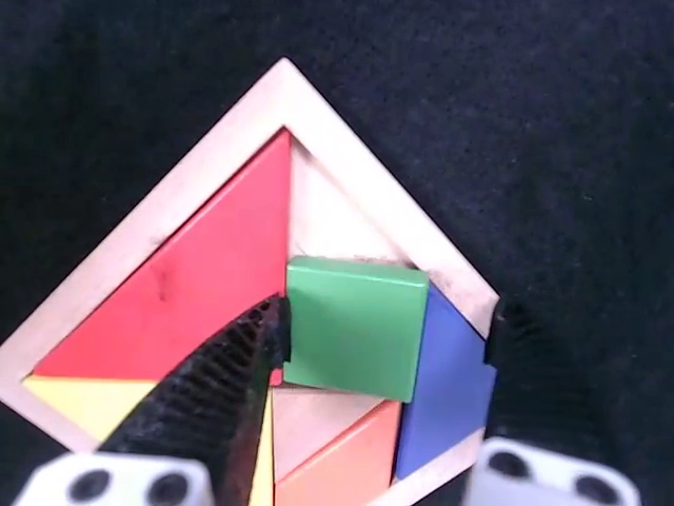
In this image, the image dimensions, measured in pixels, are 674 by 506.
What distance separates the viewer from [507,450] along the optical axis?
0.256ft

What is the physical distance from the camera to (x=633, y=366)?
0.150 meters

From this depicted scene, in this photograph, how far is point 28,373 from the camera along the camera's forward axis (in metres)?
0.137

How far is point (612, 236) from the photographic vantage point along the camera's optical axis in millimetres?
135

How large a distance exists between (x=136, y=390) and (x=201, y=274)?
0.042 m

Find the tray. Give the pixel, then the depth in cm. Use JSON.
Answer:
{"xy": [353, 142], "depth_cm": 11.9}

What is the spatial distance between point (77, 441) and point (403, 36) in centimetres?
14.9

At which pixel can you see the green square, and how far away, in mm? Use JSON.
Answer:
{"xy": [357, 330], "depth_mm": 127}

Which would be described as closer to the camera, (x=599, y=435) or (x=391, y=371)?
(x=599, y=435)

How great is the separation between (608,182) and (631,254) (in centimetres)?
2.3

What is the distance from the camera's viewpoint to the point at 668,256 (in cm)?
13.8

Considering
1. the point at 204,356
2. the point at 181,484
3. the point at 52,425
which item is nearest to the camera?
the point at 181,484

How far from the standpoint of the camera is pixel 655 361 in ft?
0.490

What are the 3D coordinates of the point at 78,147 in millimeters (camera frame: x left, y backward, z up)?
(64, -122, 25)

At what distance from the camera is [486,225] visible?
133 mm

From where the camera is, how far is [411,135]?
12.5cm

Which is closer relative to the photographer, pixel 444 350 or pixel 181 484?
pixel 181 484

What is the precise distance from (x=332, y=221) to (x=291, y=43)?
0.046 metres

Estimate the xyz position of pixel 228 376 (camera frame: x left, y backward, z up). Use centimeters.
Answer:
(2.1, -9.7, -2.7)
